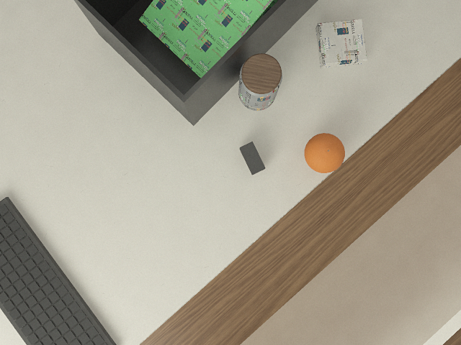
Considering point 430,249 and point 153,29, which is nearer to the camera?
point 153,29

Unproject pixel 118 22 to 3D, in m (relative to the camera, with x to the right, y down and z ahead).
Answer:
(-0.220, -0.295, 1.055)

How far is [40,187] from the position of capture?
103.3cm

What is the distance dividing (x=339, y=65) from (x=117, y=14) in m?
0.440

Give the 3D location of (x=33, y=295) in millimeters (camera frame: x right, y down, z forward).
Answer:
(-368, 231, 1004)

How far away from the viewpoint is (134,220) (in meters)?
1.029

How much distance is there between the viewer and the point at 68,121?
1043 mm

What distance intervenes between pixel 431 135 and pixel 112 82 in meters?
1.205

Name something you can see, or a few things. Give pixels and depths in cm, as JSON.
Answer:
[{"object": "jar", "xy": [259, 81], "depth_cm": 89.6}, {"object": "block", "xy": [252, 158], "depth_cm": 101.0}]

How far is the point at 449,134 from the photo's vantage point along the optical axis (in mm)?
1830

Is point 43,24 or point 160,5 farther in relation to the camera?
point 43,24

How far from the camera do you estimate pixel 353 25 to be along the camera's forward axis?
3.376 ft

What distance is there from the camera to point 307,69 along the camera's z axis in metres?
1.052

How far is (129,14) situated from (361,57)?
1.509ft

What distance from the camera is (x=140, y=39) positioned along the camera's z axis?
1.053 m

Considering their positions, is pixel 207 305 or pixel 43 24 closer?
pixel 43 24

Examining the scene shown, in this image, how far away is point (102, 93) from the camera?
3.436 ft

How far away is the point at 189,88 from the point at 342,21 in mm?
321
